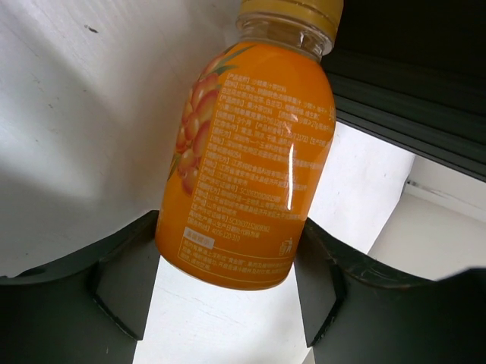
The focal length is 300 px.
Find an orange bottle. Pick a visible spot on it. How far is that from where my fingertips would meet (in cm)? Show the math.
Where the fingertips would meet: pixel (226, 218), depth ≈ 14.9 cm
Orange bottle: pixel (259, 120), depth ≈ 9.8 cm
Ahead = object depth - fingertip depth = 9.8 - 14.9 = -5.1 cm
Right of the fingertips ≈ 1.3 cm
Down from the fingertips ≈ -3.8 cm
Straight-line distance = √(ahead² + right² + down²) = √((-5.1)² + 1.3² + (-3.8)²) = 6.5 cm
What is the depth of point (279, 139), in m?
0.100
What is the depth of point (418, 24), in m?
0.110
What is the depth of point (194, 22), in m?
0.132
